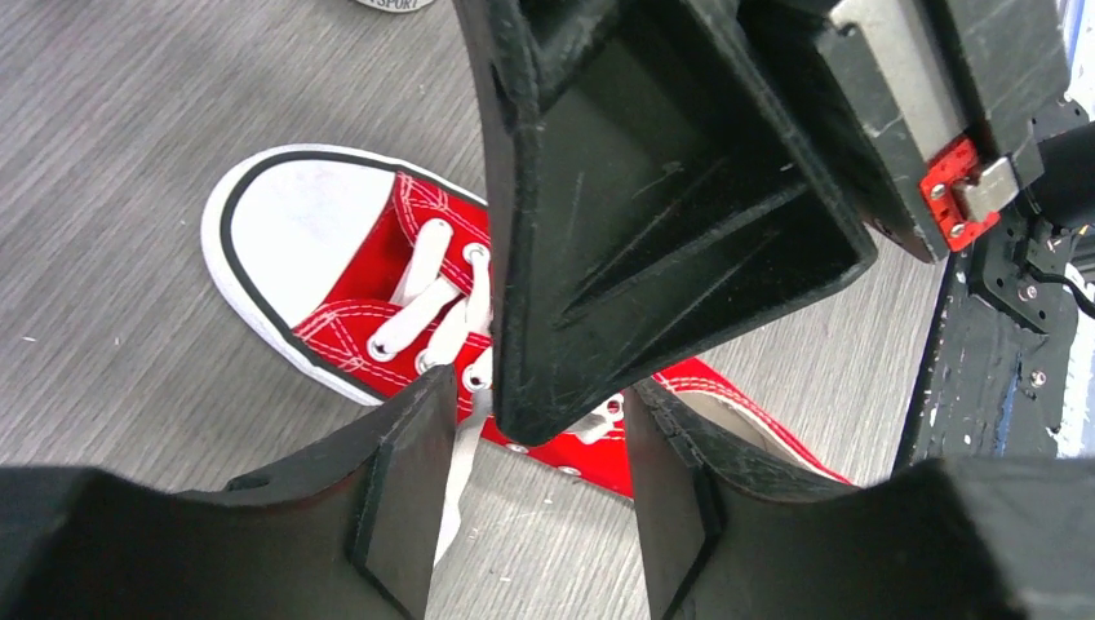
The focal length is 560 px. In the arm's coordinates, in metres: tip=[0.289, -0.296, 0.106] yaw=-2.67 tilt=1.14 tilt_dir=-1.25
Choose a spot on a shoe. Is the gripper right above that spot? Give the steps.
Shoe: pixel (347, 239)
Spot straight below the gripper: (535, 380)
Gap right in the picture ≈ -0.052 m
Gap up in the picture ≈ 0.050 m
Picture right, in the arm's axes = (cos(yaw), sin(yaw)) = (cos(-2.67), sin(-2.67)) = (-0.891, -0.454)
Picture up, in the arm's axes = (-sin(yaw), cos(yaw)) = (0.454, -0.891)
Move = gap right * picture right + gap up * picture up = -0.052 * (-0.891, -0.454) + 0.050 * (0.454, -0.891) = (0.069, -0.021) m
New position = tip + move = (0.289, -0.296) + (0.069, -0.021) = (0.358, -0.317) m
Distance to move = sqrt(0.069^2 + (-0.021)^2) = 0.072 m
Lined up (within 0.02 m)? 0.072 >= 0.02, so no
